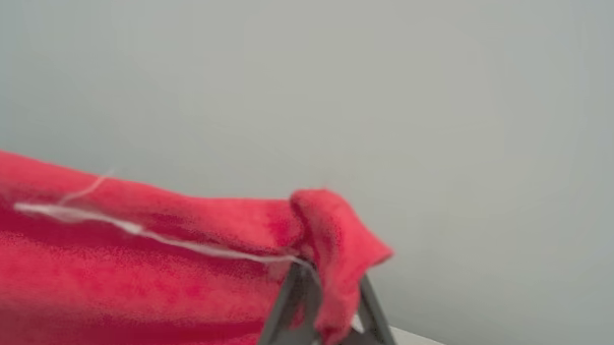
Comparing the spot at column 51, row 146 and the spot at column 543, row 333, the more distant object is the spot at column 51, row 146.
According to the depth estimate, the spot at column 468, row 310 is 25.0 inches from the camera.
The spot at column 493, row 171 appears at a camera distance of 20.8 inches.
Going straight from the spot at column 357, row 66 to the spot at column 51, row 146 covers 18.9 inches.
